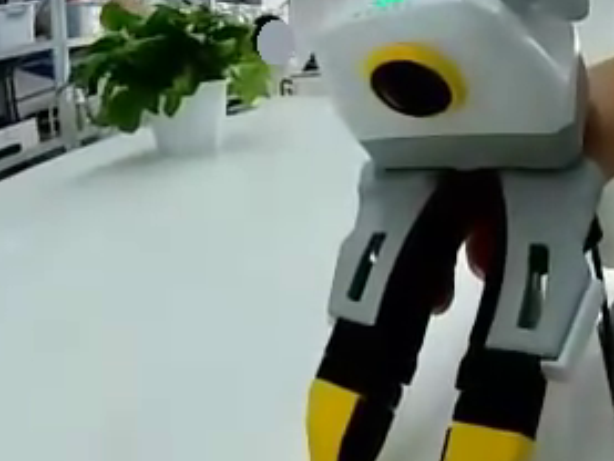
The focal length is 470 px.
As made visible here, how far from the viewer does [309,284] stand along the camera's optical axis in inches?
12.07

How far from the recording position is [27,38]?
1933 mm

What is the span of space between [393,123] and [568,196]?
0.191 feet

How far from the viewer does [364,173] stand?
184 millimetres

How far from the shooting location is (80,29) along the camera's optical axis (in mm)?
2308

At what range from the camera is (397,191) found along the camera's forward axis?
0.558 feet

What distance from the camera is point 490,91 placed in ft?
0.368

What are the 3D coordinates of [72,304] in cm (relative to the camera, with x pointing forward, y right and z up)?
(31.5, -17.5, -4.6)

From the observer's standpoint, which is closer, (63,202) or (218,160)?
(63,202)

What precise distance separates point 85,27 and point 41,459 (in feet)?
9.121

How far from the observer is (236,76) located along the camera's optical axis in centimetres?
75.1

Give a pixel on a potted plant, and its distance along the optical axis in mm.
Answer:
(176, 47), 727 mm

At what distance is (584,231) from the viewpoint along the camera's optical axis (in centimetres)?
12.1

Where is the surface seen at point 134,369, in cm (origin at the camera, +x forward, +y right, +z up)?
(23.4, -9.5, -7.0)

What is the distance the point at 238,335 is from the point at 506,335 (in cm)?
16.8

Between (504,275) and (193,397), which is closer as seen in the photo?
(504,275)

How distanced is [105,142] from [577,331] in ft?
4.342

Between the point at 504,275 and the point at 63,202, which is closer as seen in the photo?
the point at 504,275
